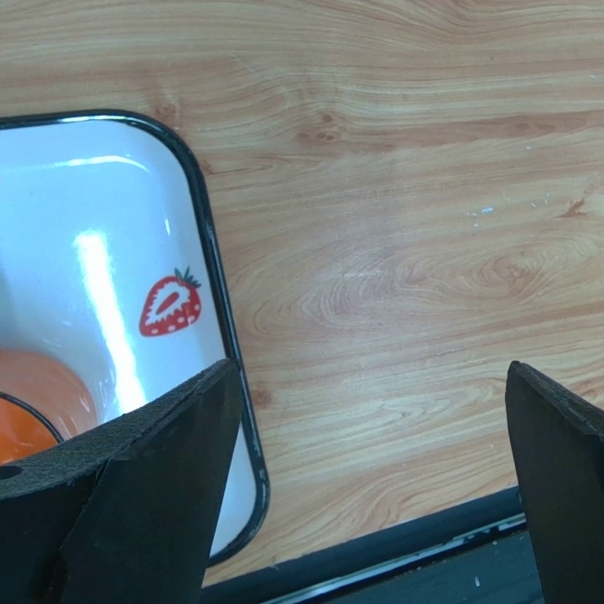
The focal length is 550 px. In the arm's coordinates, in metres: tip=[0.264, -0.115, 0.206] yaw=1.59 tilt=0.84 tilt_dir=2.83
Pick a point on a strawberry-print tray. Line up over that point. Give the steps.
Strawberry-print tray: at (33, 201)
Spot straight below the gripper: (266, 307)
Gap right in the image ≈ -0.121 m
Gap up in the image ≈ 0.059 m
Image right, in the arm's axes = (cos(yaw), sin(yaw)) = (cos(1.59), sin(1.59)) = (-0.019, 1.000)
Image up, in the arm's axes = (-sin(yaw), cos(yaw)) = (-1.000, -0.019)
Move = gap right × image right + gap up × image up = -0.121 × (-0.019, 1.000) + 0.059 × (-1.000, -0.019) = (-0.057, -0.122) m
New position = tip + move = (0.264, -0.115) + (-0.057, -0.122) = (0.207, -0.237) m
Length of the move = √((-0.057)² + (-0.122)²) = 0.135 m
Lined up before moving (within 0.02 m)? 0.135 ≥ 0.02, so no
